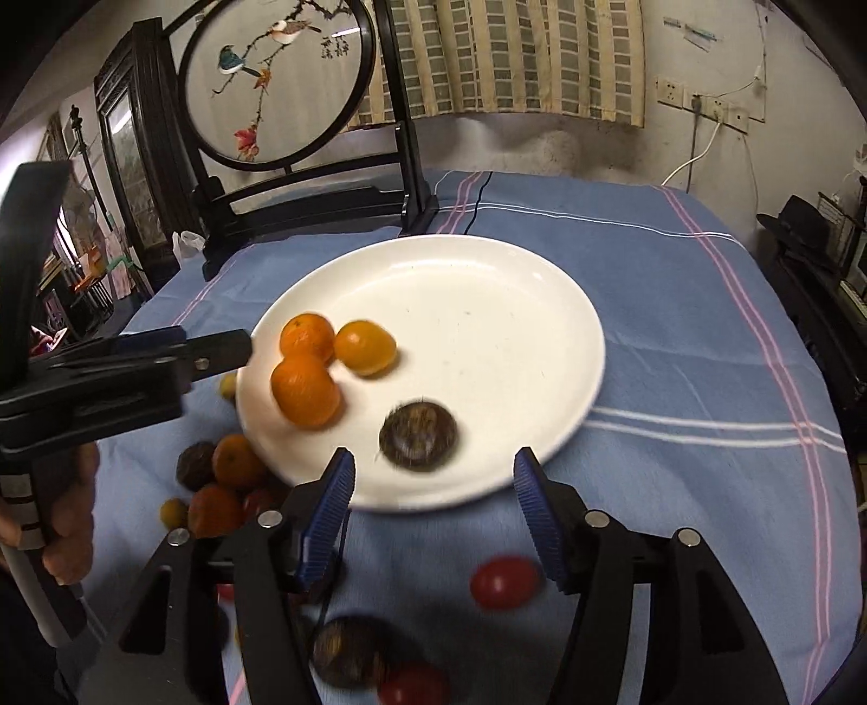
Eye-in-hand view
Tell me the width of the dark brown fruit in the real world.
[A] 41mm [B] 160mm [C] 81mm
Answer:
[A] 41mm
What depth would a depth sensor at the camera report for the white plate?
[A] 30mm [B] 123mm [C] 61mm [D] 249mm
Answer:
[D] 249mm
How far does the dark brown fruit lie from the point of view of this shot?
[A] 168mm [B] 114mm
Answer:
[A] 168mm
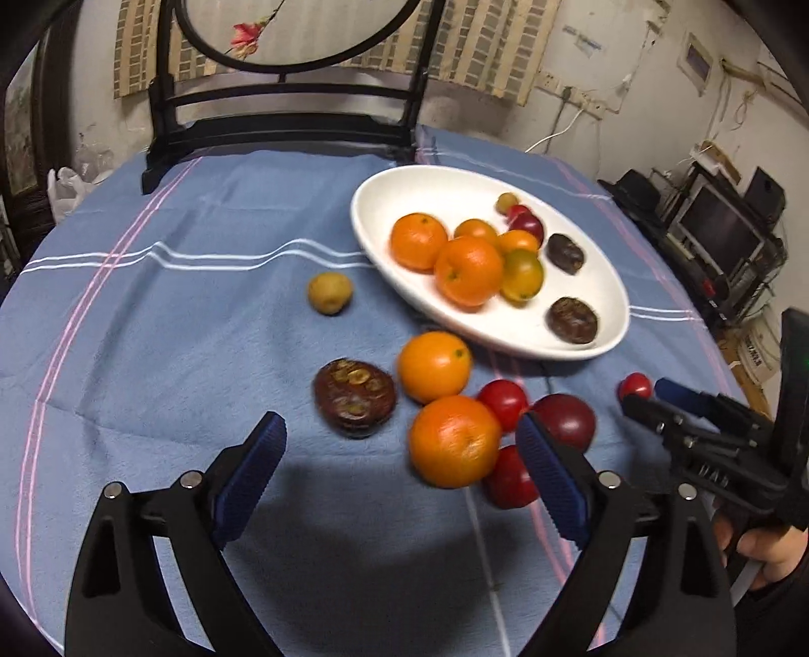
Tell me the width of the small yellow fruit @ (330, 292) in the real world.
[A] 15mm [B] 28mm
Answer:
[B] 28mm
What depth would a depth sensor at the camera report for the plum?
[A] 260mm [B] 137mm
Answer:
[B] 137mm
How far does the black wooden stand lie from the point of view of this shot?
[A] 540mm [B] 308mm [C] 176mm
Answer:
[B] 308mm
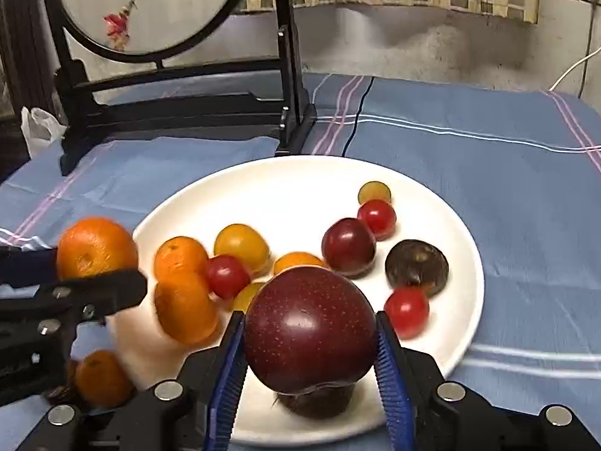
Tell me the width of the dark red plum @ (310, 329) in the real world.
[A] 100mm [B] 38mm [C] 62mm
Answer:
[B] 38mm
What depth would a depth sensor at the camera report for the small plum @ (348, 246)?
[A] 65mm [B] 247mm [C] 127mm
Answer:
[B] 247mm
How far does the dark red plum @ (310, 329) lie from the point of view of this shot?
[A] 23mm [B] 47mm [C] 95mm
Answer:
[C] 95mm
